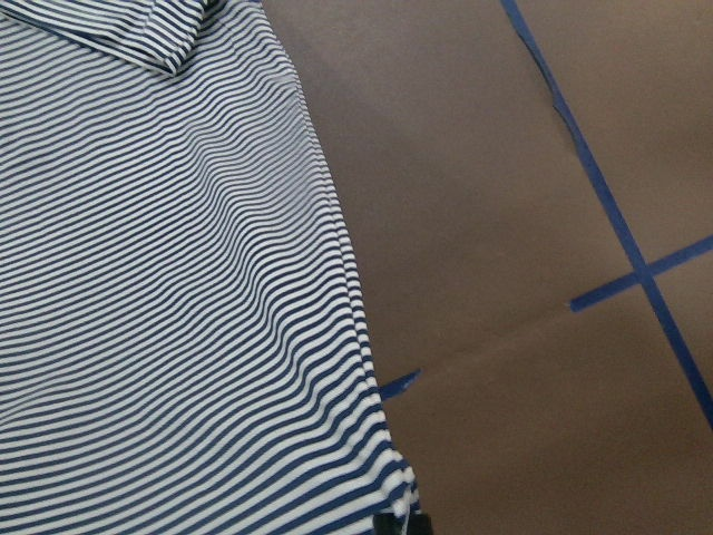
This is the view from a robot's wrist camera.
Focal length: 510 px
Judging from the image, how far is the spot at pixel (394,373) from the spot at pixel (685,468), in centimeters?
Answer:
About 22.6 centimetres
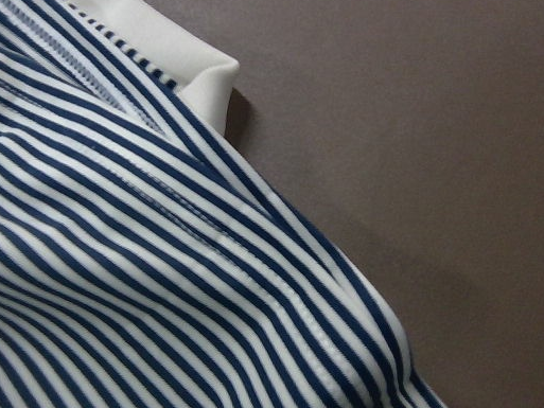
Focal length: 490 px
Judging from the image, how far is the spot at pixel (486,140) from the spot at pixel (155,56), in centimeters?
Answer:
About 12.7 centimetres
